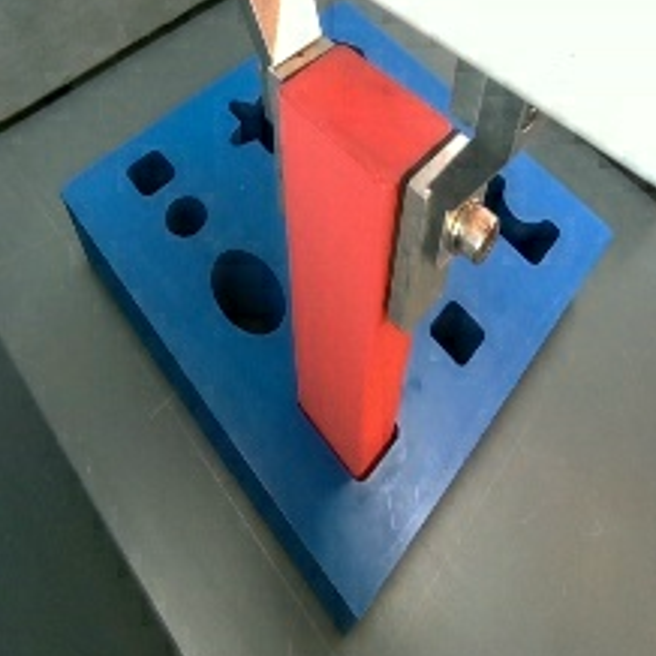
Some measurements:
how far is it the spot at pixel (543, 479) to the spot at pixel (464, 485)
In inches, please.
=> 1.8 in
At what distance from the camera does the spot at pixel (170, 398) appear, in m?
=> 0.267 m
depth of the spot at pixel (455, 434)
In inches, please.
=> 8.7 in
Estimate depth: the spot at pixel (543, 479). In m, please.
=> 0.267 m
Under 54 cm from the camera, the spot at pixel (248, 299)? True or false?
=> True
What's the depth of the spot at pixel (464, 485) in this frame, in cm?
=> 26.1 cm
